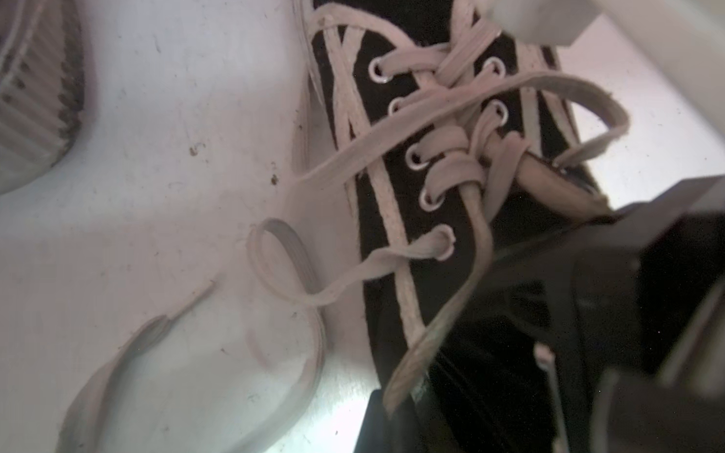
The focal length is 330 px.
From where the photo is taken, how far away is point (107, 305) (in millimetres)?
118

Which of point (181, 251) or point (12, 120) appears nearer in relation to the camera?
point (12, 120)

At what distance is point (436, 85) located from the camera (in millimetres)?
100

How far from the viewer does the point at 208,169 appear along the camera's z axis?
0.428ft

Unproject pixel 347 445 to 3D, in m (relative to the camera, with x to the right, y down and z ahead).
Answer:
(-0.006, 0.087, 0.139)

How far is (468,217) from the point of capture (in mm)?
92

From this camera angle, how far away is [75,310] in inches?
4.53

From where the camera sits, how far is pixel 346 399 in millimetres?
140

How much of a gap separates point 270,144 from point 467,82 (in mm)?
81

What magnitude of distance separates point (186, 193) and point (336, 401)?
0.099m

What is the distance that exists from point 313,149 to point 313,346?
0.078 metres

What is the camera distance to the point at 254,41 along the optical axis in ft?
0.457

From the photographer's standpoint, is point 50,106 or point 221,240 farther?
point 221,240

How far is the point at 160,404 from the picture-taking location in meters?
0.120

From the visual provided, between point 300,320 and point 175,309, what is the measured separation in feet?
0.148

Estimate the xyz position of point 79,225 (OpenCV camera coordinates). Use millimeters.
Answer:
(-95, 0, 117)

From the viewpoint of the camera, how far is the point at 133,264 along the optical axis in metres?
0.121

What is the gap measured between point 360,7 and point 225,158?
73mm

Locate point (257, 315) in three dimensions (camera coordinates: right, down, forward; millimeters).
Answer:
(-41, 33, 132)

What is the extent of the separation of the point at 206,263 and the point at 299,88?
0.253 feet
